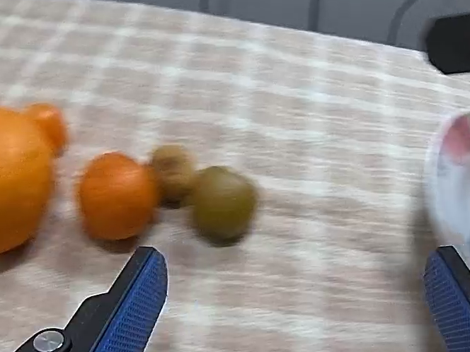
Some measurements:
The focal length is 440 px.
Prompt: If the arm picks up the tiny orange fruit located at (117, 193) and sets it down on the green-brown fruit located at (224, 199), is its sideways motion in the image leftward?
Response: no

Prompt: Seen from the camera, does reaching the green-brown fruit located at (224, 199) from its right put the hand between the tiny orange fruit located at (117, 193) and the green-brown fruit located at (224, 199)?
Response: no

